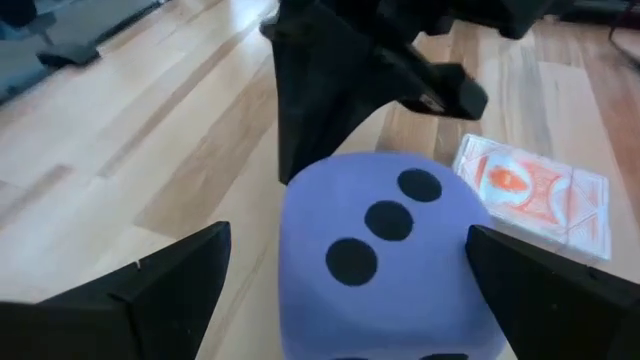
Q: If the image were rotated 180 degrees, which side of the pink-backed card deck would the die seen at (385, 261) be on, left or right?
A: right
Q: Turn this picture upside down. Is the die seen at (385, 261) then on the left or right of the pink-backed card deck?
A: right
Q: Were both items moved onto the same ray from the camera without changing their distances, which would be the occluder, the pink-backed card deck or the die seen at (385, 261)?
A: the die
Q: In a depth map from this camera where larger values mean farther, would the die seen at (385, 261) have a larger value than the pink-backed card deck?
A: no
Q: Does a band rising from the image's bottom edge touch the pink-backed card deck before it touches the die seen at (385, 261)?
A: no
